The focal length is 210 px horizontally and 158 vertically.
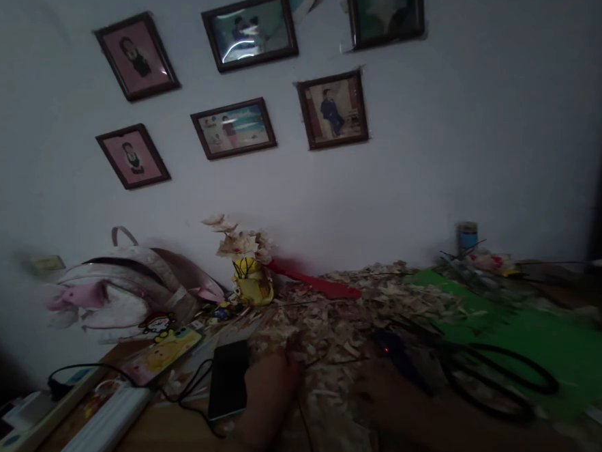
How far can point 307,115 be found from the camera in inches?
21.45

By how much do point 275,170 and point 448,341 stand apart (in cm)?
69.5

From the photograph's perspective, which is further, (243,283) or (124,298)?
(243,283)

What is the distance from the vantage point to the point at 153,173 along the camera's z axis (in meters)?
0.580

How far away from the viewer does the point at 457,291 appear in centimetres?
56.0

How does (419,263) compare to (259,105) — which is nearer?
(259,105)

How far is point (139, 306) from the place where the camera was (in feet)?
1.397

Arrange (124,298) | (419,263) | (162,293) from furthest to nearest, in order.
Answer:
(419,263), (162,293), (124,298)

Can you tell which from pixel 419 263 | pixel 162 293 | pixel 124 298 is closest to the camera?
pixel 124 298

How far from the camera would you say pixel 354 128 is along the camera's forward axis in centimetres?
56.3

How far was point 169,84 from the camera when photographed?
1.699 feet

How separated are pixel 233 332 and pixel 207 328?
0.078 m

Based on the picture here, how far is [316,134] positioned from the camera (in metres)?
0.566

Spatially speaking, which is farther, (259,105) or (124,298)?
(259,105)

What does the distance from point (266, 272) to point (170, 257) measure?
0.318 meters

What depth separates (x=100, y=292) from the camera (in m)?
0.406

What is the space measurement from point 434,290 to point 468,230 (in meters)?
0.244

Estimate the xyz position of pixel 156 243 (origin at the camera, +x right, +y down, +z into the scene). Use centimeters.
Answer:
(-48.8, 7.9, 67.1)

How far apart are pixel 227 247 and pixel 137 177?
46.2 centimetres

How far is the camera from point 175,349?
0.454m

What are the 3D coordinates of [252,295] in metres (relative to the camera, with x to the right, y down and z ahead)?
(-0.140, 0.262, 0.595)

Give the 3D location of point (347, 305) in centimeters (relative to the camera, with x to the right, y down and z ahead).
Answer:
(11.3, 26.6, 55.6)

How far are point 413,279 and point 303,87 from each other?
0.708m
